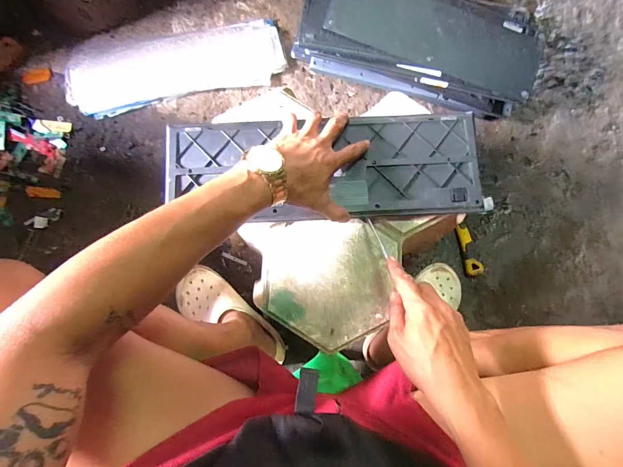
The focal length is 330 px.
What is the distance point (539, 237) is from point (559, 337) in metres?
0.421

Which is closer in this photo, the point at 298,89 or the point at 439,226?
the point at 439,226

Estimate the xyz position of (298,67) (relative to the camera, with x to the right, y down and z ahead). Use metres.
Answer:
(-0.031, -0.384, 0.773)

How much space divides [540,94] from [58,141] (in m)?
1.107

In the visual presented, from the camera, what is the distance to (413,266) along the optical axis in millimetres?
743

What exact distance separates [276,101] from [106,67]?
18.90 inches

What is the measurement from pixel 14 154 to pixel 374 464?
896mm

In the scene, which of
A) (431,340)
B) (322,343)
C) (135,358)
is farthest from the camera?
(322,343)

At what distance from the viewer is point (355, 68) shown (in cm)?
69.4

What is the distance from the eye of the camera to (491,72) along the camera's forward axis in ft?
2.157

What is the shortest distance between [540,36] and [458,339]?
638 millimetres

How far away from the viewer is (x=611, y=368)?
343 mm

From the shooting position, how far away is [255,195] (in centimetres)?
35.8

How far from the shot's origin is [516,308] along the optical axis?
0.744 m

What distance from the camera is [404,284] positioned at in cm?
38.3

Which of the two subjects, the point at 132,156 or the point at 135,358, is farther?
the point at 132,156

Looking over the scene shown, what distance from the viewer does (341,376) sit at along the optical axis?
595 millimetres

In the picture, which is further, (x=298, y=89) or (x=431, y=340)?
(x=298, y=89)

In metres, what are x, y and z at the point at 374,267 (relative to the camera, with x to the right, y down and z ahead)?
(0.091, 0.049, 0.482)

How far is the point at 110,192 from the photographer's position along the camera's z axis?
754mm

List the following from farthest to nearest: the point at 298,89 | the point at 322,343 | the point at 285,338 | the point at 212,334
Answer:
1. the point at 298,89
2. the point at 285,338
3. the point at 212,334
4. the point at 322,343

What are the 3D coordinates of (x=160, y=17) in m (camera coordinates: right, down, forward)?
(-0.346, -0.494, 0.764)

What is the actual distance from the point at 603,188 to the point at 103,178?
113.7cm
